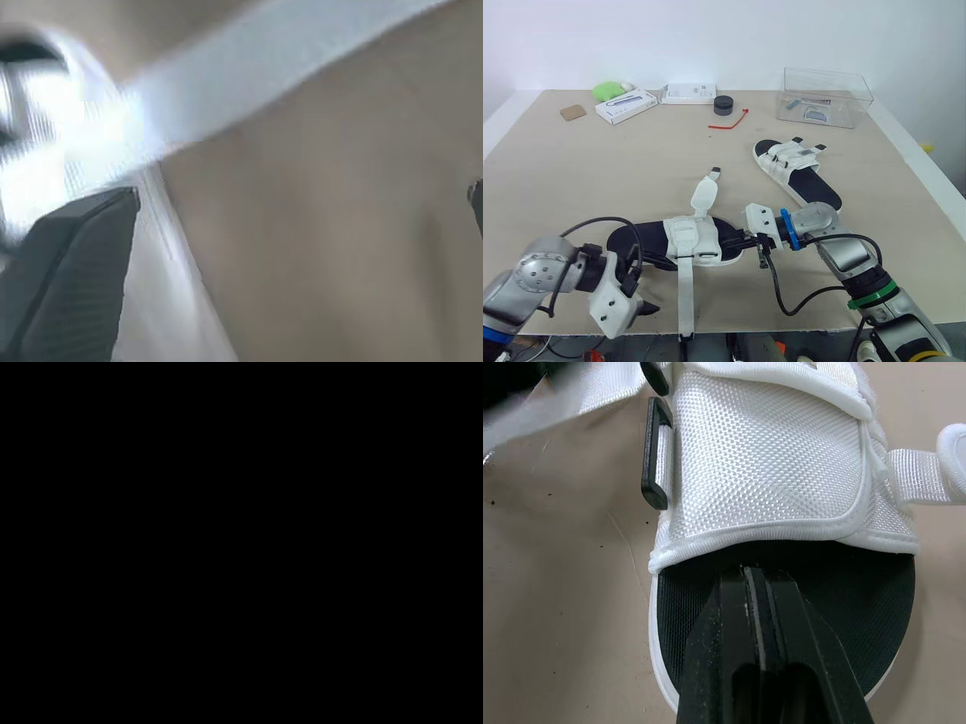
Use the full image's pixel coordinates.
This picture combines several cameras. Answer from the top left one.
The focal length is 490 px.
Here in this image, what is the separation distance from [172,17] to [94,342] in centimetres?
12.9

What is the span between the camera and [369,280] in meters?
0.12

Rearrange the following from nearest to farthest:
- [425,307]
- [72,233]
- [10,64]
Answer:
[72,233]
[425,307]
[10,64]

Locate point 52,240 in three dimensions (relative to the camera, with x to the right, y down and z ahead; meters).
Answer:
(-0.028, 0.009, 0.072)

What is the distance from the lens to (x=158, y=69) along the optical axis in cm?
17.2

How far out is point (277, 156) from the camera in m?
0.14

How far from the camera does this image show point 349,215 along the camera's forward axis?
12.7 cm

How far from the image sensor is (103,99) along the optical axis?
0.18 meters

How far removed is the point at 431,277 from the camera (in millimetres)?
113

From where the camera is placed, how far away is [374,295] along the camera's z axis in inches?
4.70

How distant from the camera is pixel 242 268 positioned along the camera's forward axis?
0.14 metres

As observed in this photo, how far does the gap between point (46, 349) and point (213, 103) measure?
10.7cm

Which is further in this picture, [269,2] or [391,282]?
[269,2]

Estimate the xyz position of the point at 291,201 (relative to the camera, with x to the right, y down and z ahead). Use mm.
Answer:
(14, 6, 137)

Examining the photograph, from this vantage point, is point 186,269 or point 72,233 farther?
point 186,269

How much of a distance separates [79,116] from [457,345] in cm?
13.7

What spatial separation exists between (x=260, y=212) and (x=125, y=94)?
0.07 meters
